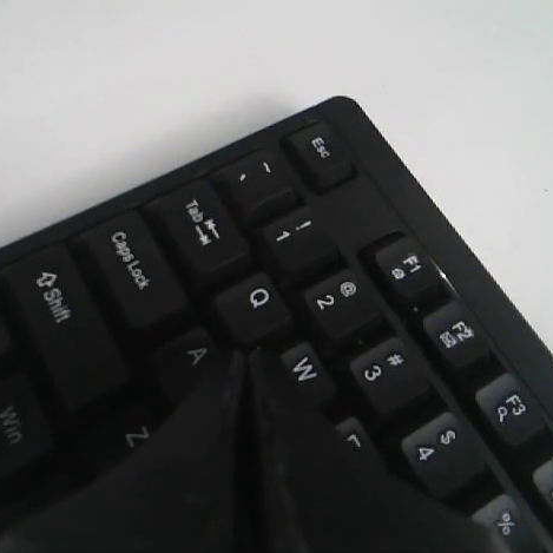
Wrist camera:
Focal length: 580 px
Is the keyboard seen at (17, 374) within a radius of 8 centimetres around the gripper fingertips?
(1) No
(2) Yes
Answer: (2)
